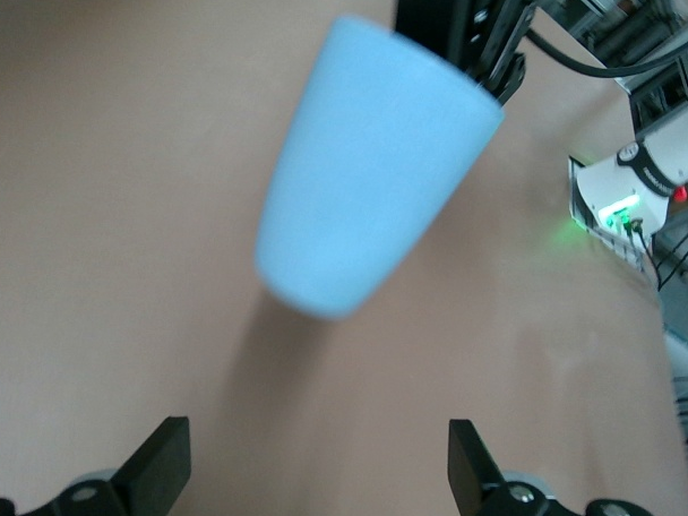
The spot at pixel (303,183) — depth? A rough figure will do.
In this image, the depth of the spot at pixel (303,183) is roughly 237 millimeters.

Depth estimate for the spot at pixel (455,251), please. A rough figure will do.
The estimated depth of the spot at pixel (455,251) from the camera is 649 millimeters.

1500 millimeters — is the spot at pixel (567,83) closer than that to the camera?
Yes

